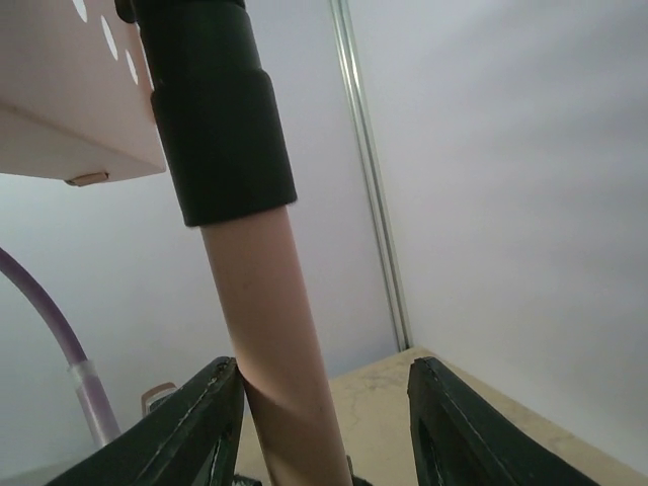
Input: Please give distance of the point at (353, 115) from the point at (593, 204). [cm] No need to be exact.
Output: 52 cm
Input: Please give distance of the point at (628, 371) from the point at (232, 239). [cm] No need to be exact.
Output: 51 cm
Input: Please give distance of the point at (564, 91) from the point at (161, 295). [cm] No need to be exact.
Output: 69 cm
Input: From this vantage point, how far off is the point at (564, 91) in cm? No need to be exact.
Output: 41 cm
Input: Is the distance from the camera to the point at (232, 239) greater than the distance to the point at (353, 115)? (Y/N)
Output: N
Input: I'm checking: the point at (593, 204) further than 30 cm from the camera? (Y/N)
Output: Y
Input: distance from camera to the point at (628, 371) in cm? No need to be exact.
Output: 43 cm
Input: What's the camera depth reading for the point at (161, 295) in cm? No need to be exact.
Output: 74 cm
